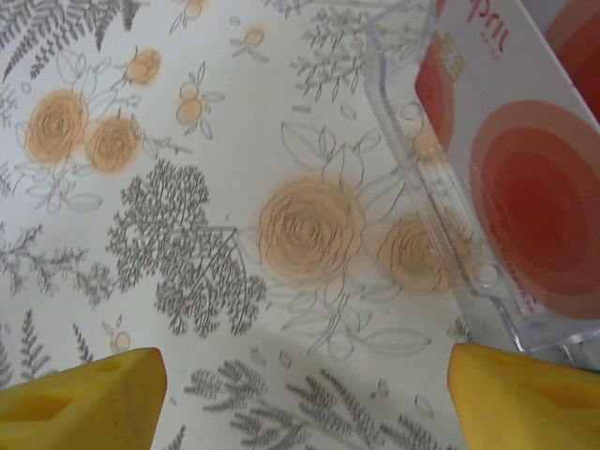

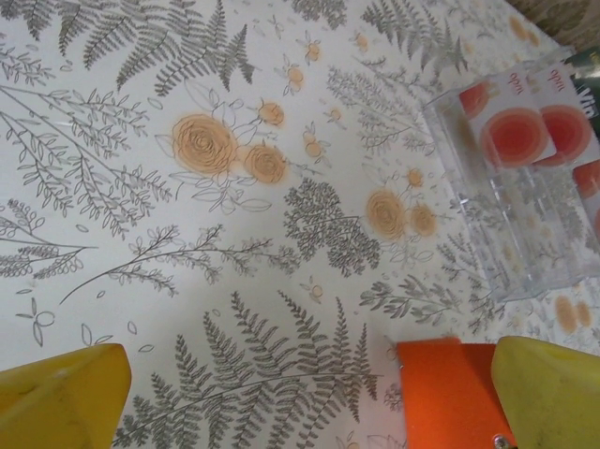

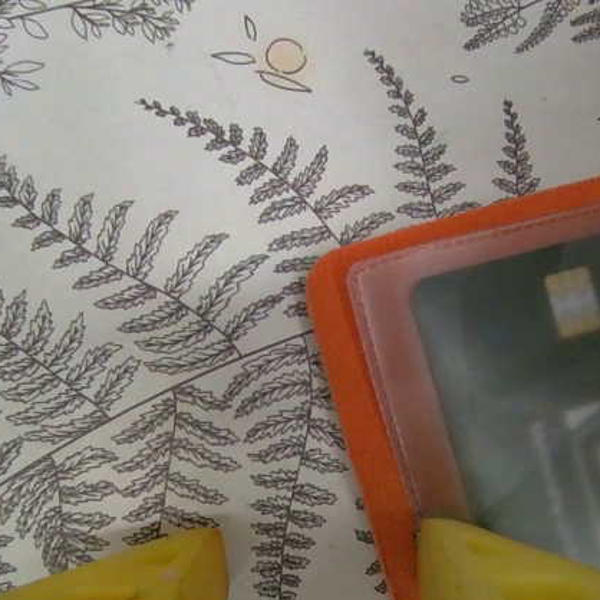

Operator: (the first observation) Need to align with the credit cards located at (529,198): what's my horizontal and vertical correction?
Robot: 5.6 cm to the right, then 3.9 cm up
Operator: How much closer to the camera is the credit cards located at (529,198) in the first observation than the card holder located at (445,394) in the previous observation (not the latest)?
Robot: 13.4 cm
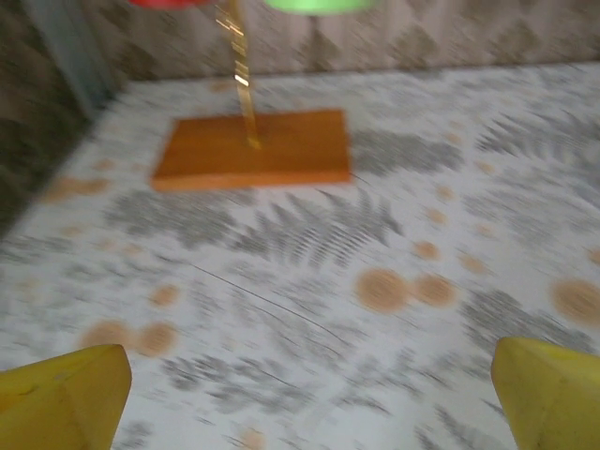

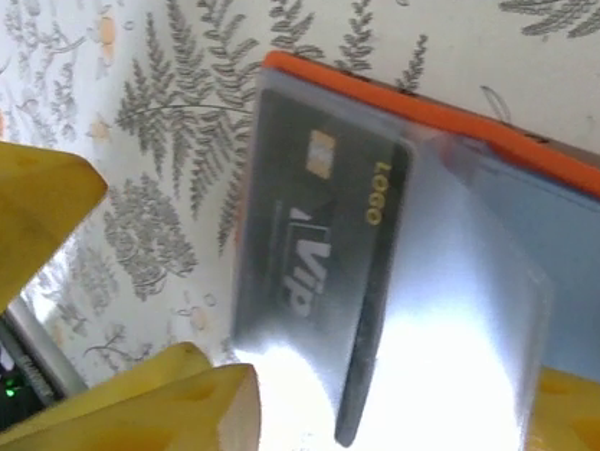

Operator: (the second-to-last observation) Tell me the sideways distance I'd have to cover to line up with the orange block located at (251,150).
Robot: 5.9 cm to the left
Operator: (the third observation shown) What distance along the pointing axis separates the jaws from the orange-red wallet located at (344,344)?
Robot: ~1.7 cm
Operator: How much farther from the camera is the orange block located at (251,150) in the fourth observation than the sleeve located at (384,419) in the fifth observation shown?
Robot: 26.0 cm
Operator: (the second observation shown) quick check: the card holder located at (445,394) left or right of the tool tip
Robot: right
